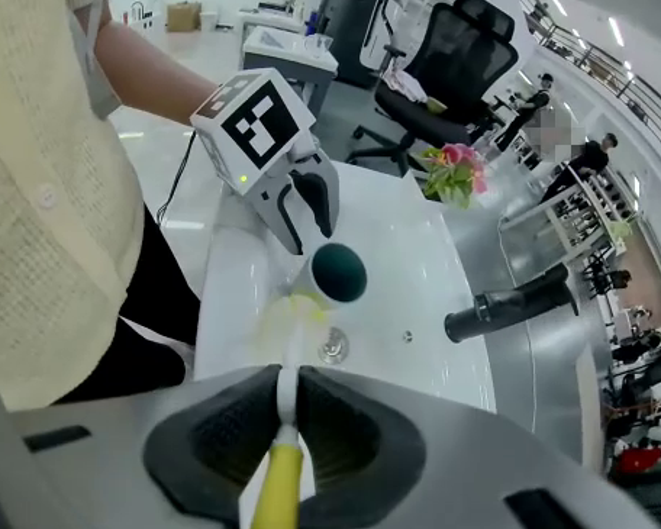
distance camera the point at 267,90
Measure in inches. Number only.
5.0

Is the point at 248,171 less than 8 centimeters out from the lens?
nope

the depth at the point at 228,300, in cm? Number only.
21.5

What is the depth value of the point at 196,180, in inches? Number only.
41.8

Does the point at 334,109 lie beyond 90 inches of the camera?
nope

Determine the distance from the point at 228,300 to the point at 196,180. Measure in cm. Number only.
119.4

